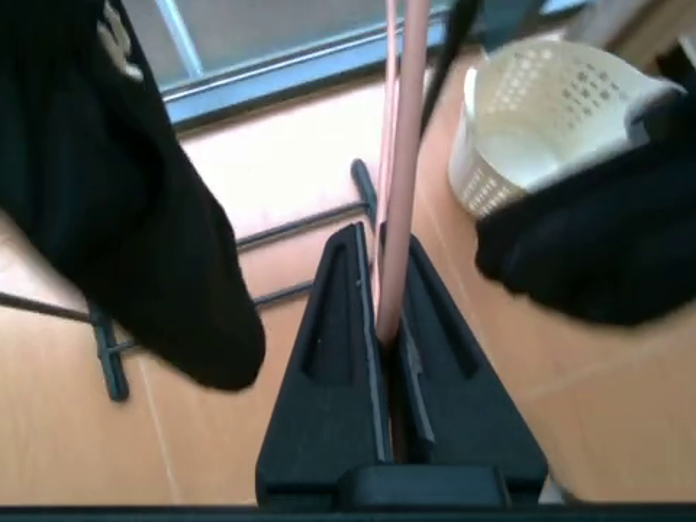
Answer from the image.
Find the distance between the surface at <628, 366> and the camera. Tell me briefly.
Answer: From the lens, the surface at <628, 366> is about 112.3 centimeters away.
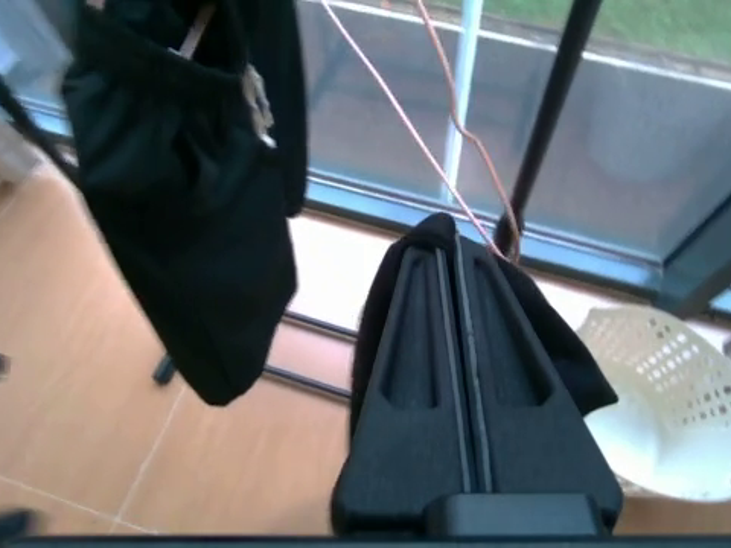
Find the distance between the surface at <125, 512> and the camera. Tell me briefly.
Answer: From the lens, the surface at <125, 512> is about 112.7 centimeters away.
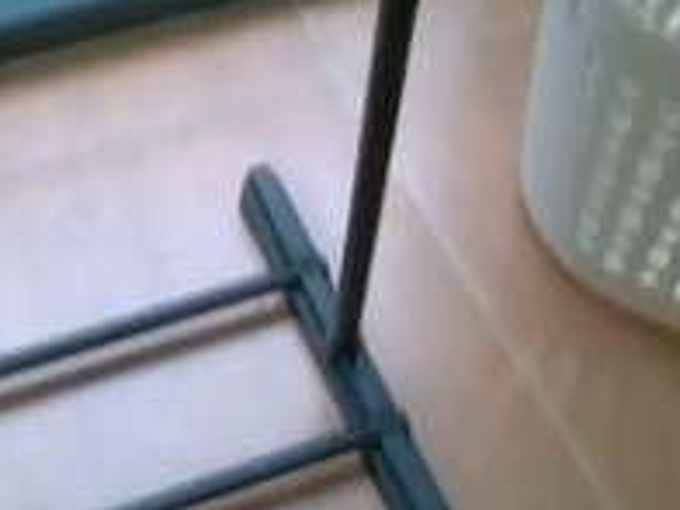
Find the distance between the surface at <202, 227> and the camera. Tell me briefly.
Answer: From the lens, the surface at <202, 227> is about 102.4 centimeters away.
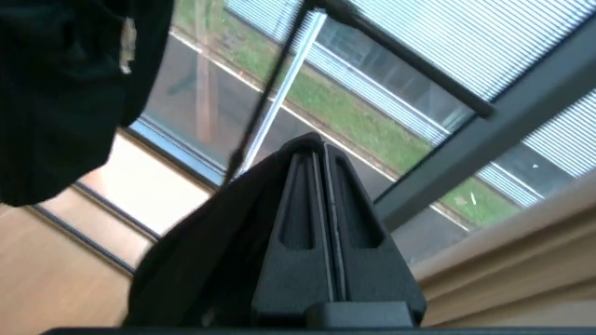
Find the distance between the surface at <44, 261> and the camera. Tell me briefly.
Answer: From the lens, the surface at <44, 261> is about 95.3 centimeters away.
